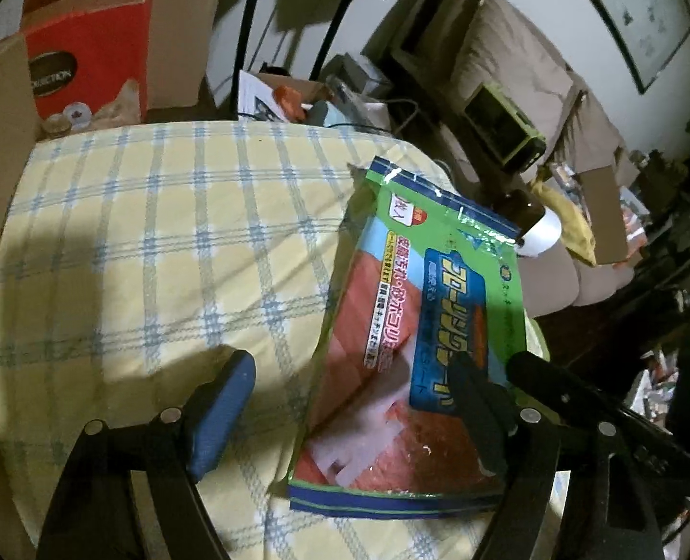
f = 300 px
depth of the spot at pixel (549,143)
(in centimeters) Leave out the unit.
80.7
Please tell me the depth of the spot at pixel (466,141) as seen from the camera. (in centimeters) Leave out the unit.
42.7
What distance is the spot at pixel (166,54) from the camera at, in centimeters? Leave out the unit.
31.3
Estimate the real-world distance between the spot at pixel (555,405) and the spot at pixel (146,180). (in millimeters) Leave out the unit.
252
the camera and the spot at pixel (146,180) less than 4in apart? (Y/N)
N.
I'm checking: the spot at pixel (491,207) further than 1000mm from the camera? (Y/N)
N.
